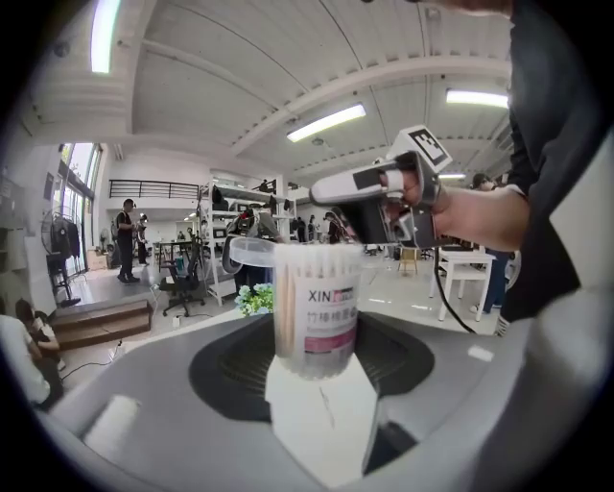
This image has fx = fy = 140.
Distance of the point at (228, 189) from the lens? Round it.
Around 217 cm

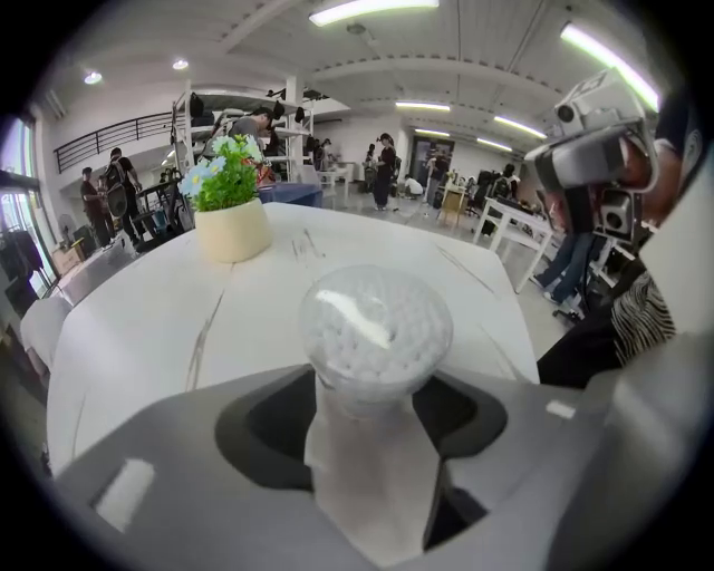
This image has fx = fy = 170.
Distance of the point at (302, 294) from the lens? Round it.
Around 18 cm

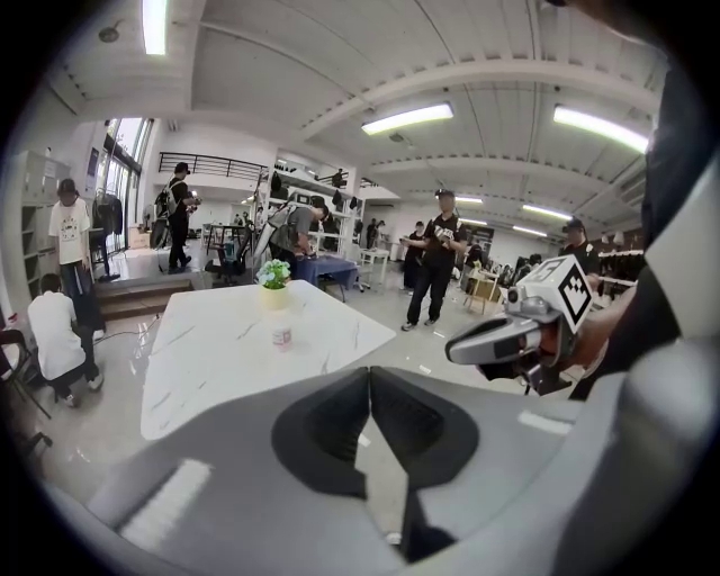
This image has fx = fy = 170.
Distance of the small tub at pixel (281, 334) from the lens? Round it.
Around 39 cm

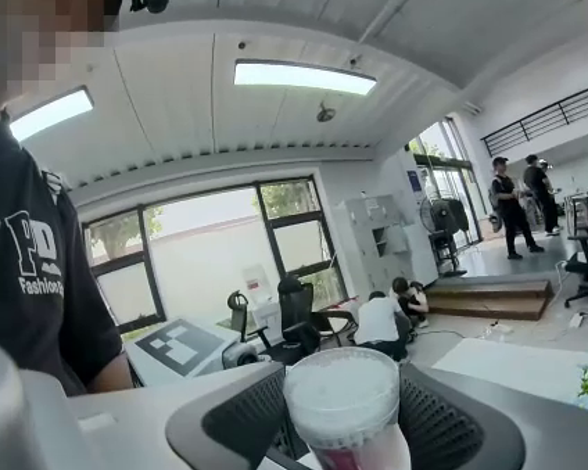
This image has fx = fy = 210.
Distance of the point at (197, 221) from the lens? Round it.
Around 297 cm

